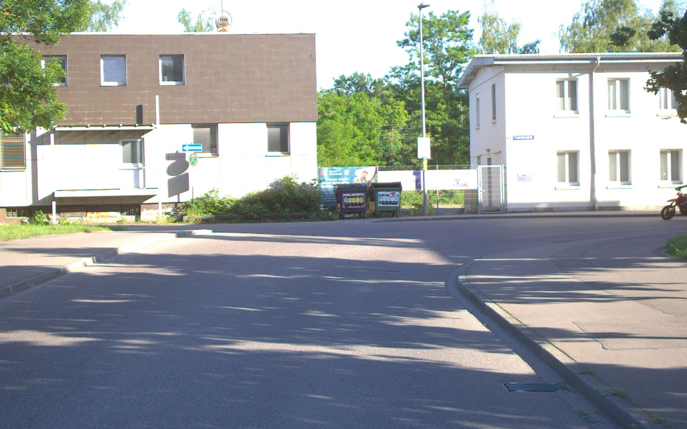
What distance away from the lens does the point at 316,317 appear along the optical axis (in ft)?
46.2

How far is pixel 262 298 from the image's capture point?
53.6 feet

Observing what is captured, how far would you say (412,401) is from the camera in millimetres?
8800

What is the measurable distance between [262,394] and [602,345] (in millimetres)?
3447

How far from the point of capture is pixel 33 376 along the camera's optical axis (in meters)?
10.1

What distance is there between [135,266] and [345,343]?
1157 centimetres

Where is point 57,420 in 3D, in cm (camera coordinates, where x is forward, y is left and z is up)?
(811, 187, -134)

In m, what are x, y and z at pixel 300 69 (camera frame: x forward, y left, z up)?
(50.50, 1.75, 5.92)

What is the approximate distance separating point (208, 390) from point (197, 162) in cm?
4134

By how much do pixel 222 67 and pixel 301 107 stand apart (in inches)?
142

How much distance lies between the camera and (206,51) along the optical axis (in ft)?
164

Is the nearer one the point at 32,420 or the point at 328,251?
the point at 32,420

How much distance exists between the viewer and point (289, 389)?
923cm

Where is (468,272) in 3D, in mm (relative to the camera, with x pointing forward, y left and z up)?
(21156, -2143, -981)

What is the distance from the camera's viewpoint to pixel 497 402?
8.79 m

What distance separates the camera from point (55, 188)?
49.3m

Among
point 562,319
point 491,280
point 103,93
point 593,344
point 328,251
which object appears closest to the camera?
point 593,344

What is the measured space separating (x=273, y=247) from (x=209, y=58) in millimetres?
23048

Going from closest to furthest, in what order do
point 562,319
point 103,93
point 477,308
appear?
1. point 562,319
2. point 477,308
3. point 103,93

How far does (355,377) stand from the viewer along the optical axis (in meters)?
9.88

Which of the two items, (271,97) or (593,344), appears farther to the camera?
(271,97)

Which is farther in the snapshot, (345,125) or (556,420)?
(345,125)

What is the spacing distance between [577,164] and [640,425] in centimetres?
4559
